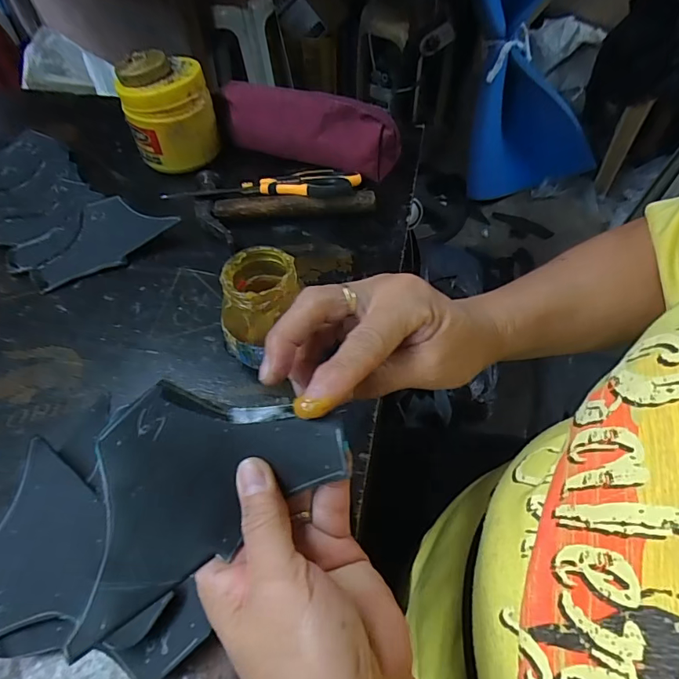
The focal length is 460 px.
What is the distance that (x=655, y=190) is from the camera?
1.18m

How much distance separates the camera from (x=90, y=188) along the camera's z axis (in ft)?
1.61

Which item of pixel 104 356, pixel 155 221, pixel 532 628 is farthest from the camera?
pixel 155 221

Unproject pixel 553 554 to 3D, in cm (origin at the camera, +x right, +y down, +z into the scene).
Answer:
(9.4, 9.4, 20.0)

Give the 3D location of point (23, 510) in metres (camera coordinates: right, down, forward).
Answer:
(-0.188, 0.102, 0.274)

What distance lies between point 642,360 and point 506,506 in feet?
0.36

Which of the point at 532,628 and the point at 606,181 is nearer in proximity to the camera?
the point at 532,628

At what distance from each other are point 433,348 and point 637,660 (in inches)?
5.65

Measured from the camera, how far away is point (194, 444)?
0.21 m

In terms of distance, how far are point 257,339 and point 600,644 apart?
0.822 ft

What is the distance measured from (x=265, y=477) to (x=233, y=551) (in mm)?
34

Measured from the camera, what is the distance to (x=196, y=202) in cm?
46.8

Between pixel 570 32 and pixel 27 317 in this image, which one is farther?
pixel 570 32

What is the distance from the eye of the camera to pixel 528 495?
0.821 ft

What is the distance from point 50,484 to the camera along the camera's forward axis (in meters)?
0.28

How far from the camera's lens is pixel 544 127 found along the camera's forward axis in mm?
1492

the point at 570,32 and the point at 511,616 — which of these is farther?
the point at 570,32

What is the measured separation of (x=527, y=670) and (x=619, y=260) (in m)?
0.26

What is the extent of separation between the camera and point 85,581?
25.4 cm

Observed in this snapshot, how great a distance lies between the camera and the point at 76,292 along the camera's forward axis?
43.2cm

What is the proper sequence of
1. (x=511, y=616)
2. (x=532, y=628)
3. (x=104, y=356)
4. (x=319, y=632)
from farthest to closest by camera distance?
1. (x=104, y=356)
2. (x=511, y=616)
3. (x=532, y=628)
4. (x=319, y=632)

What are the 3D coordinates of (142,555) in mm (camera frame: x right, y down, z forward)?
(-83, 91, 194)

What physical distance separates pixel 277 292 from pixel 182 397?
11.2cm
